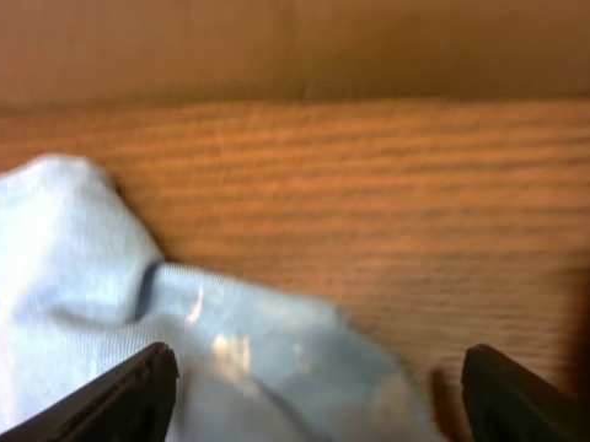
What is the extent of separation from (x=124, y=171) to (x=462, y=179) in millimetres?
139

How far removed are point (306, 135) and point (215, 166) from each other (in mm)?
40

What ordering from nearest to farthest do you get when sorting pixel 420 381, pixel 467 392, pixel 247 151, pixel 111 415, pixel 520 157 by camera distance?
pixel 111 415, pixel 467 392, pixel 420 381, pixel 520 157, pixel 247 151

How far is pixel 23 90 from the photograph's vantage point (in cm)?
19.2

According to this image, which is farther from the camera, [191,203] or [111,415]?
[191,203]

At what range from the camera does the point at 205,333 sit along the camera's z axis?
0.132 metres

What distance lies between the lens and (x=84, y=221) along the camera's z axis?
0.466 ft

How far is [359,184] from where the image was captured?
153 millimetres

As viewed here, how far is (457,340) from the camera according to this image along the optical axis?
0.124m

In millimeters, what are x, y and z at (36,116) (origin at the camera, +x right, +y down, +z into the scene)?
(-124, -50, 197)

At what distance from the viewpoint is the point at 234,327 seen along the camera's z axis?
0.132 meters

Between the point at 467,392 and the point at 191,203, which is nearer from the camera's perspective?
the point at 467,392

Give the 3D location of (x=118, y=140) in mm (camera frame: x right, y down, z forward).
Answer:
(-78, -36, 182)

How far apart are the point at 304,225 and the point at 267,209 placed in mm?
16

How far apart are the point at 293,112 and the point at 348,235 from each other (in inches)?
2.46

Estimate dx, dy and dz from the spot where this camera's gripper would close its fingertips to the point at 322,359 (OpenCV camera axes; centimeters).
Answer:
(0.3, 0.9, 3.0)

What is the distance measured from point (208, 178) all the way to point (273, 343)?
0.241ft

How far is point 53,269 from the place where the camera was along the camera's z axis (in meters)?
0.134

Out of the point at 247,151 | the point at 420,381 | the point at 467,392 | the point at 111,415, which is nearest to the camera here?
the point at 111,415

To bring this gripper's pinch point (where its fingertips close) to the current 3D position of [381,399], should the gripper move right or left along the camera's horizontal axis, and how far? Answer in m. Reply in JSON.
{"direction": "right", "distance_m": 0.021}

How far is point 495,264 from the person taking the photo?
5.18 inches

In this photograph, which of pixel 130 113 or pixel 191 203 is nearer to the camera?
pixel 191 203

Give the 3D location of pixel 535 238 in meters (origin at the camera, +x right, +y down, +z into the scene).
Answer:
(0.083, 0.006, 0.133)

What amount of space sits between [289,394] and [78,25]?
154 mm

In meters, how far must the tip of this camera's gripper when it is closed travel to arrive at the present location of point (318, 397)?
0.033

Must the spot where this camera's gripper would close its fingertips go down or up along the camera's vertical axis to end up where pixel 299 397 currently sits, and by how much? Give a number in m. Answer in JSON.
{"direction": "down", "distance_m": 0.020}

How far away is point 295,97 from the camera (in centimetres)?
17.7
